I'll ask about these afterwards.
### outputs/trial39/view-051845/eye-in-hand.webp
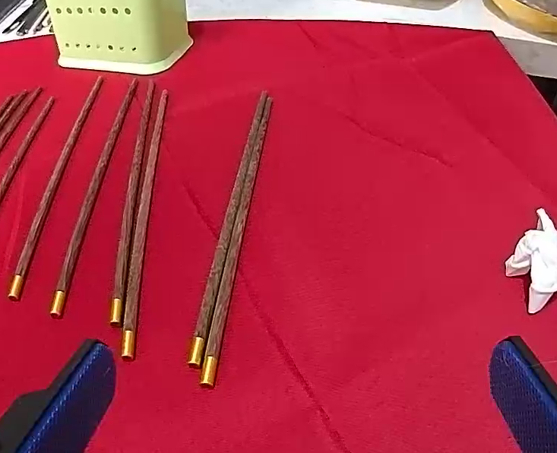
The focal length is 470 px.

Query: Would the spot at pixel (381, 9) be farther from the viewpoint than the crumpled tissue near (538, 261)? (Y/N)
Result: Y
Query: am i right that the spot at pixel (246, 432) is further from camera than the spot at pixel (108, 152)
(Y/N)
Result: N
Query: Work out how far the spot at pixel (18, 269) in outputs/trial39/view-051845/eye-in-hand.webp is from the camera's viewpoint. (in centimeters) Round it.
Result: 27 cm
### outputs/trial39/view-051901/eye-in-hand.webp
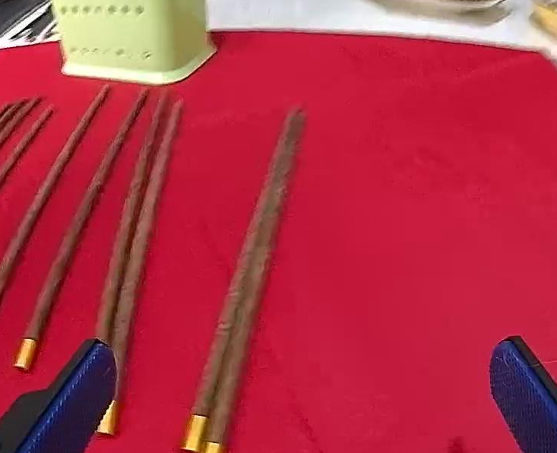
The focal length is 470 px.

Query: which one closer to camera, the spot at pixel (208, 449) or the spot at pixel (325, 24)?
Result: the spot at pixel (208, 449)
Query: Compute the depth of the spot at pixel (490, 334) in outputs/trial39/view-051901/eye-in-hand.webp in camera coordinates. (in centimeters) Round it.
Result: 20 cm
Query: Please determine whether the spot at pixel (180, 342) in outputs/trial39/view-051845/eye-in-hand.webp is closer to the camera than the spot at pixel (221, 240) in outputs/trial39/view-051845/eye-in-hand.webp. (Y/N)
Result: Y
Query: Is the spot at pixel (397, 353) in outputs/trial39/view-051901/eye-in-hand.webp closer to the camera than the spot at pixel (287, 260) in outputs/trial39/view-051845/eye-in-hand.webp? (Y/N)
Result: Y
